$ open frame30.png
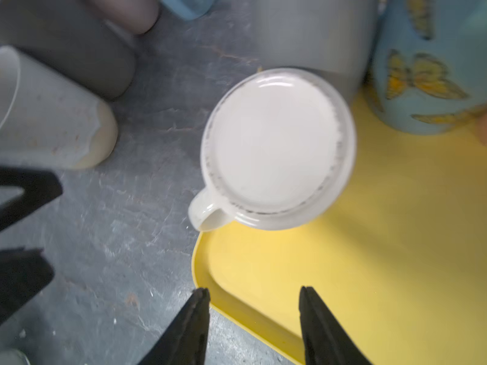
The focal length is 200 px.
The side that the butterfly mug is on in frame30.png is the right.
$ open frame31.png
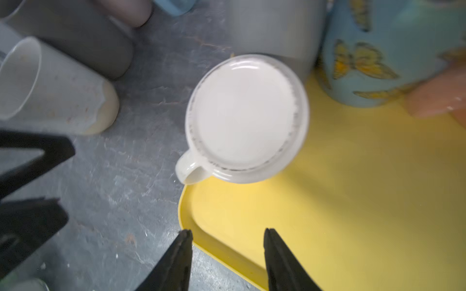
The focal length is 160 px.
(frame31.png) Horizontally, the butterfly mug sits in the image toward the right.
